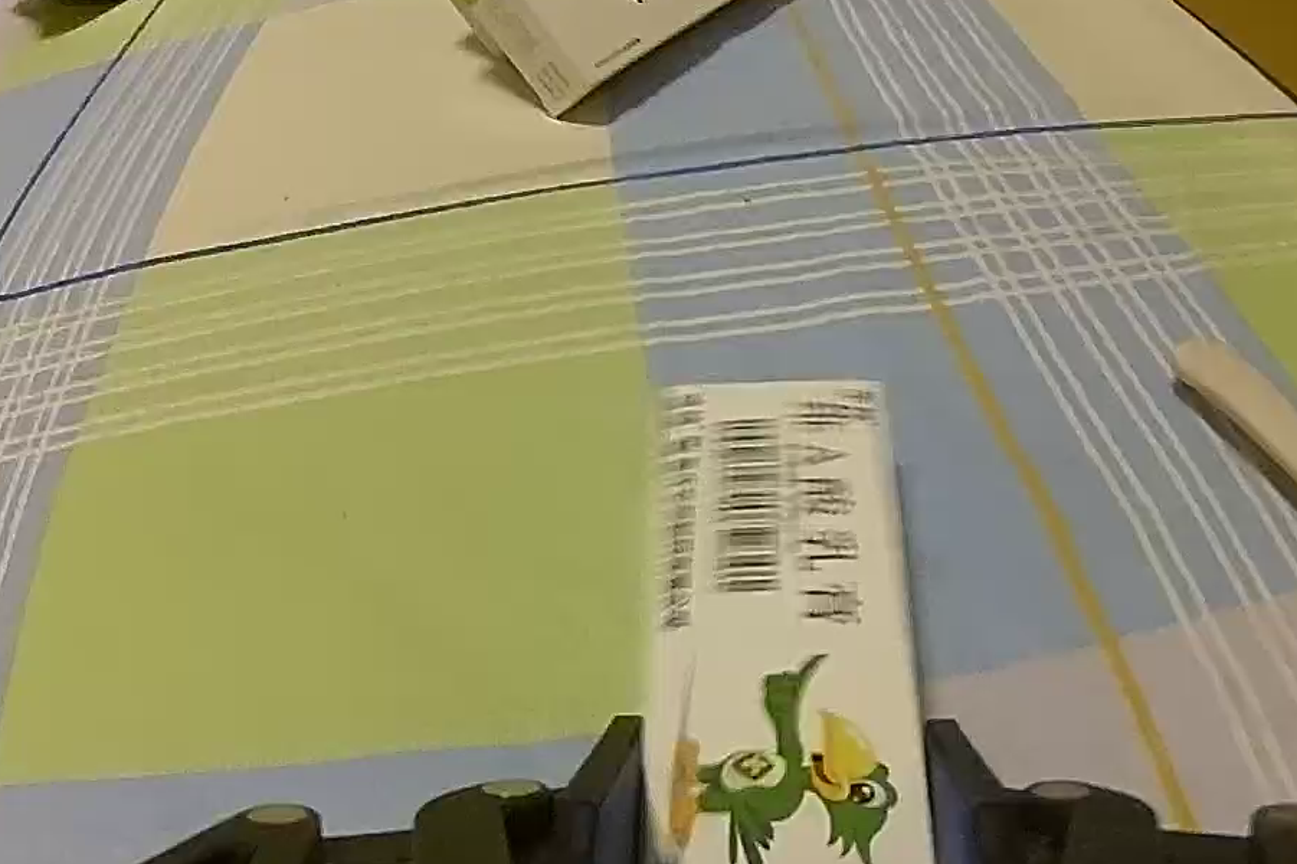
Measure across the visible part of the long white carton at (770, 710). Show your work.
Real size ≈ 3.7 cm
Opposite edges: (648, 713), (921, 707)
Size in pixels = √((921 − 648)² + (713 − 707)²) = 273 px
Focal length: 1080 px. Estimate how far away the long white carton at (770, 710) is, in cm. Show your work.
Depth = focal length × real size / size in pixels = 1080 × 3.7 / 273 = 14.6 cm
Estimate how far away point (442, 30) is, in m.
0.362
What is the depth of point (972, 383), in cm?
23.5
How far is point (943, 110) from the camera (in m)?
0.316
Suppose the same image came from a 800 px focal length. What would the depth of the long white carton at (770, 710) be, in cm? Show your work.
Depth = focal length × real size / size in pixels = 800 × 3.7 / 273 = 10.8 cm
